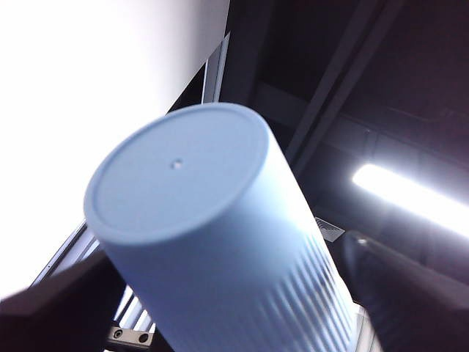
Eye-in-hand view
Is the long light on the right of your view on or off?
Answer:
The light is on and shining bright white.
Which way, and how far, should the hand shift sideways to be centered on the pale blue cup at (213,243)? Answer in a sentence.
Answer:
The horizontal offset in the image from the tool tip to the pale blue cup at (213,243) is 6 millimetres to the left.
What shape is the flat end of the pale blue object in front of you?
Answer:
Round
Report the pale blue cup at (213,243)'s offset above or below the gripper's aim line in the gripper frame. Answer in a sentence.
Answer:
Relative to where the jaws point in the wrist view, the pale blue cup at (213,243) is 28 millimetres up.
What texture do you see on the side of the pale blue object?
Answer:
Fine parallel ridges
